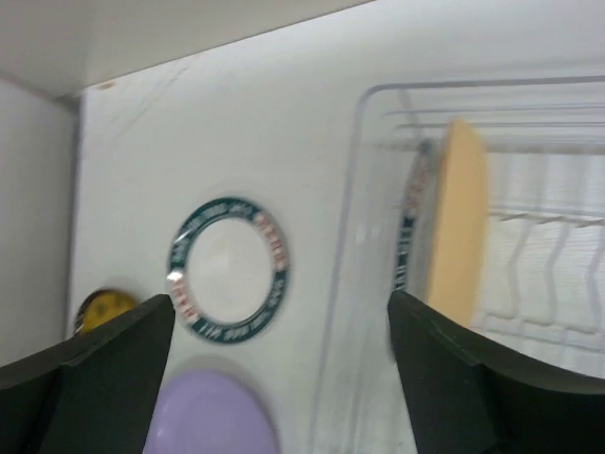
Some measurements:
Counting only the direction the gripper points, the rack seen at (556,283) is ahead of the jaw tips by 5.1 in.
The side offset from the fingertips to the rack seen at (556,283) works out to 9.5 in right.
